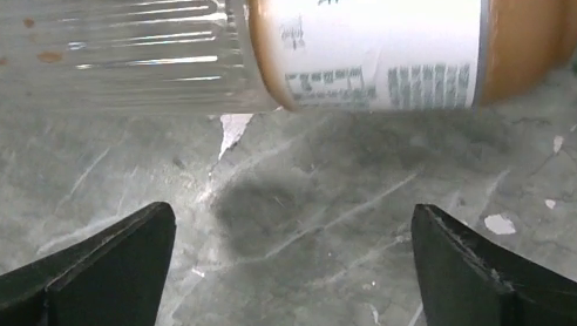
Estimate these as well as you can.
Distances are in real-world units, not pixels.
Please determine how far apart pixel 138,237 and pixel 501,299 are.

Estimated: 8.2 cm.

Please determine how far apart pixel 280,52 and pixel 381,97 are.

Estimated: 2.5 cm.

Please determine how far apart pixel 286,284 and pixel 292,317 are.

Estimated: 1.1 cm.

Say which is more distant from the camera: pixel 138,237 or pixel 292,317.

Pixel 292,317, it's more distant.

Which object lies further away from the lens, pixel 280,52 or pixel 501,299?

That would be pixel 280,52.

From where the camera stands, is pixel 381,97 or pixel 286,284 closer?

Closer: pixel 381,97

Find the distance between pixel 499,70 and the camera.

Looks like 10.4 cm.

